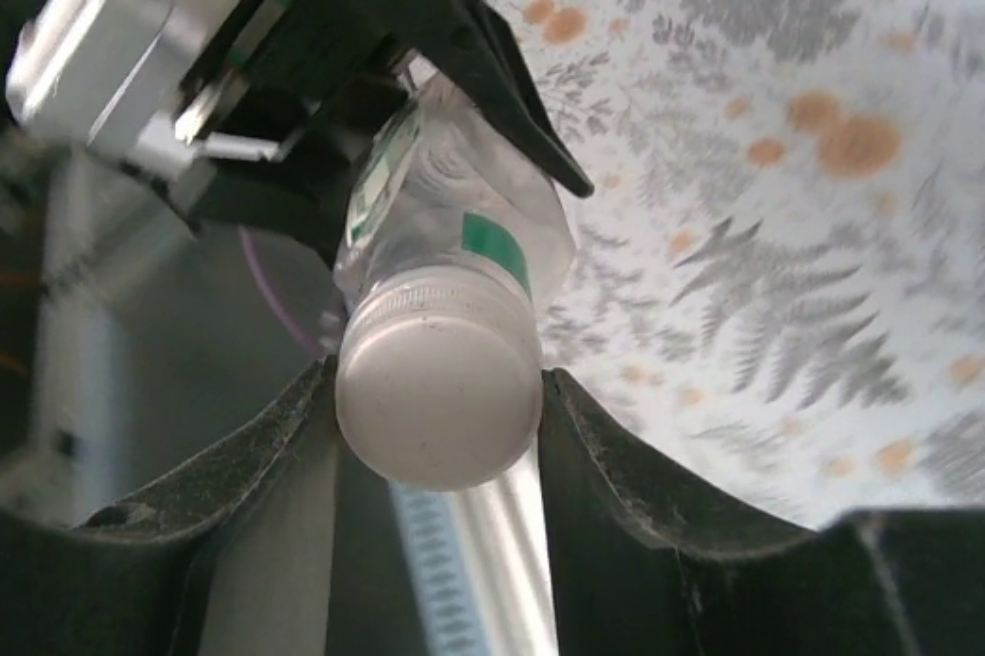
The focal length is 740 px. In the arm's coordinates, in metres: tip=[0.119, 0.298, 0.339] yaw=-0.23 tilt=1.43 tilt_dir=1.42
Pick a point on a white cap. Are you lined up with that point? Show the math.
White cap: at (434, 379)
Spot straight below the gripper: (444, 378)
Error right in the picture ≈ 0.008 m
Error up in the picture ≈ -0.007 m
Picture right, in the arm's axes = (cos(yaw), sin(yaw)) = (cos(-0.23), sin(-0.23)) = (0.974, -0.228)
Picture up, in the arm's axes = (-sin(yaw), cos(yaw)) = (0.228, 0.974)
Move = error right × picture right + error up × picture up = 0.008 × (0.974, -0.228) + (-0.007) × (0.228, 0.974) = (0.006, -0.009) m
Goal = tip + move = (0.119, 0.298) + (0.006, -0.009) = (0.125, 0.289) m
Length of the move = √(0.006² + (-0.009)²) = 0.011 m
Lined up (within 0.02 m)? 0.011 < 0.02, so yes
